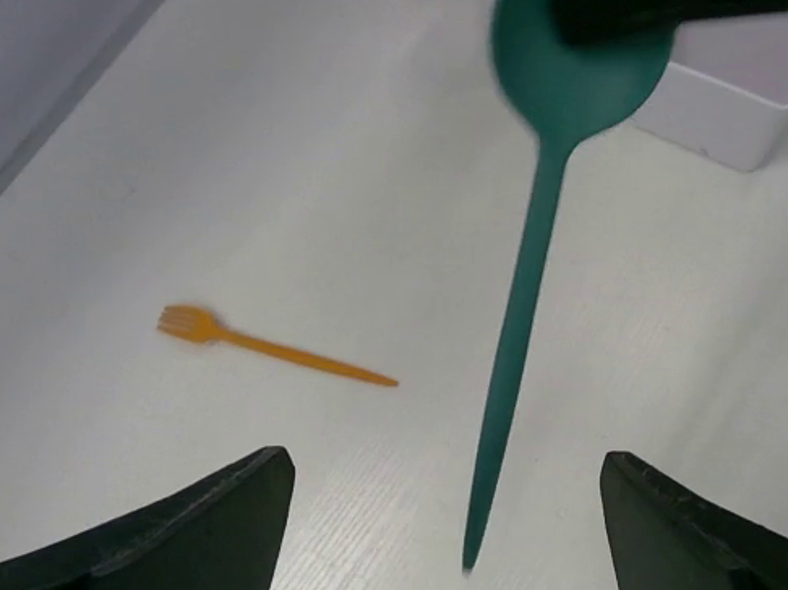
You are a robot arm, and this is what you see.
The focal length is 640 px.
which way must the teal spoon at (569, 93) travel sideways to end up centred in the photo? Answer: Left
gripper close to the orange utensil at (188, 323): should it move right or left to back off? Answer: Right
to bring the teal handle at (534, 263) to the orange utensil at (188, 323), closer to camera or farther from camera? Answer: Farther
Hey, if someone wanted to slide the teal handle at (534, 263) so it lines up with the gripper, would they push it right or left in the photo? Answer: Left
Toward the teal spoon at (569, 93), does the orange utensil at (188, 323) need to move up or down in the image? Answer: Up
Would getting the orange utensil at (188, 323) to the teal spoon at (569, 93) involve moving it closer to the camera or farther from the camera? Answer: Closer
